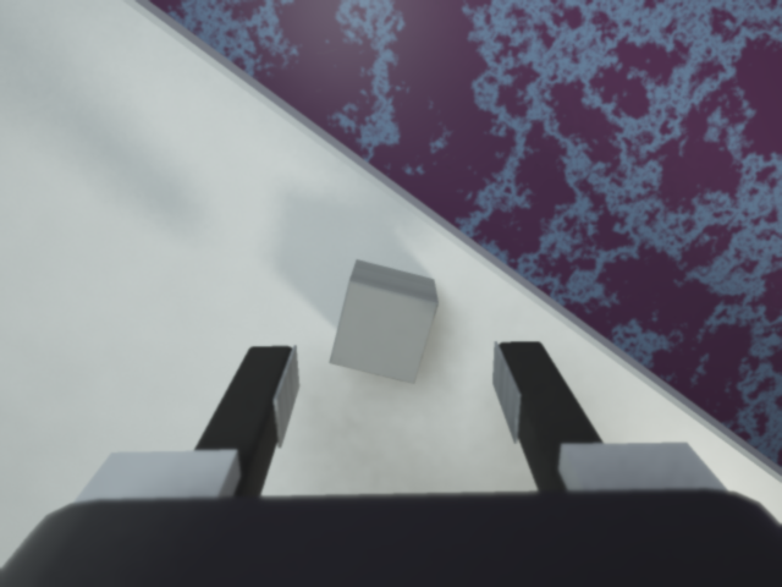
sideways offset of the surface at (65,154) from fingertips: Left by 0.11 metres
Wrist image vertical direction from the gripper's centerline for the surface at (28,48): Up
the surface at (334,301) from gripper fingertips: 0.05 metres
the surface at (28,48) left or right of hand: Left
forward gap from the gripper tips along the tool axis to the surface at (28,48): 0.05 metres
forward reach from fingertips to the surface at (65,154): 0.05 metres
